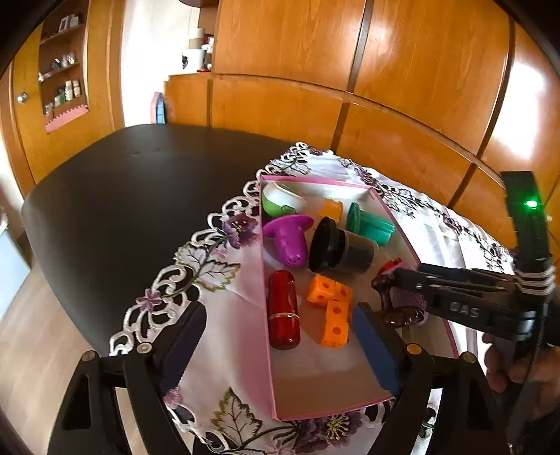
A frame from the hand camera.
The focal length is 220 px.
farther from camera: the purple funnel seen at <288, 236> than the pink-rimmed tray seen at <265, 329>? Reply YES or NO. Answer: YES.
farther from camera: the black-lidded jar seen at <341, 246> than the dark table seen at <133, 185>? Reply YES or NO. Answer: NO.
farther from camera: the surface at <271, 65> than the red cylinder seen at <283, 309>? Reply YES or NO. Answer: YES.
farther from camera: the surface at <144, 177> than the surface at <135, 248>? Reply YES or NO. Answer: YES.
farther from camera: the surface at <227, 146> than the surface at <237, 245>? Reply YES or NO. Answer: YES.
